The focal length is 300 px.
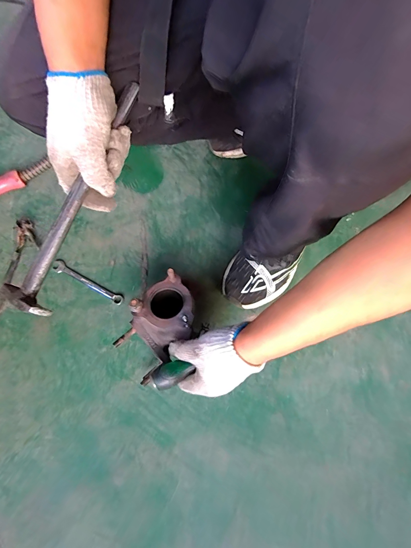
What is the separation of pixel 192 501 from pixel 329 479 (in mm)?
218

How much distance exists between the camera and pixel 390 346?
1.758ft

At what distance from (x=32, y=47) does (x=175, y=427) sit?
1.877ft

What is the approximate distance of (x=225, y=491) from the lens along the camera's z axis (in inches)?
18.42

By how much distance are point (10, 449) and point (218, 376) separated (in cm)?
39.7

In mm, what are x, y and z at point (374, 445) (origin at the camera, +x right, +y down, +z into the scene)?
(275, 280, 484)

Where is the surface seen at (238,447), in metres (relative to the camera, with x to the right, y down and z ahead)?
(0.054, 0.284, 0.485)

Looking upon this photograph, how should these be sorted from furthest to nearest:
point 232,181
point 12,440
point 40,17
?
point 232,181 > point 12,440 > point 40,17

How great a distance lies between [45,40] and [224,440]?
22.86 inches

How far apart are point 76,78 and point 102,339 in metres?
0.410

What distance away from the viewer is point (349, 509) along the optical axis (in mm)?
452

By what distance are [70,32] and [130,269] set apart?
0.378 meters

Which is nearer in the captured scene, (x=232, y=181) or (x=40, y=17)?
(x=40, y=17)

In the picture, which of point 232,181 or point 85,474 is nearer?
point 85,474

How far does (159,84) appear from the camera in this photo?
378mm

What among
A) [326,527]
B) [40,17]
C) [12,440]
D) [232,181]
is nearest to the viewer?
[40,17]

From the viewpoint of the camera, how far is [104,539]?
45.4cm

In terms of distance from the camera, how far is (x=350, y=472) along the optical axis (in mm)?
470

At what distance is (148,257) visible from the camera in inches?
23.88

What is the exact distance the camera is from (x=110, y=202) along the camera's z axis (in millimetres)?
393

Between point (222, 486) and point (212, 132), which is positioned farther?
point (212, 132)

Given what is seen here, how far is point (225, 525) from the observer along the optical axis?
45.4 centimetres

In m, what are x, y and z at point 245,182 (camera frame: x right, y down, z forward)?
(0.087, -0.195, 0.637)
